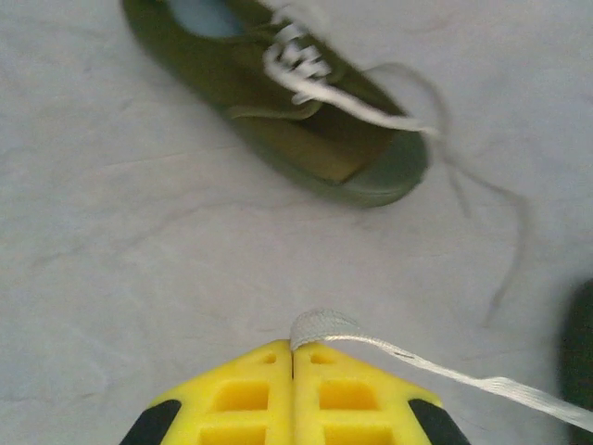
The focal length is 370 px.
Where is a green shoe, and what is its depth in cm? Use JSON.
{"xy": [308, 110], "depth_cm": 25.0}
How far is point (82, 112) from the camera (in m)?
0.27
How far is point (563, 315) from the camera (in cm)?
29.9
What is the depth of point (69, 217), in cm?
24.5
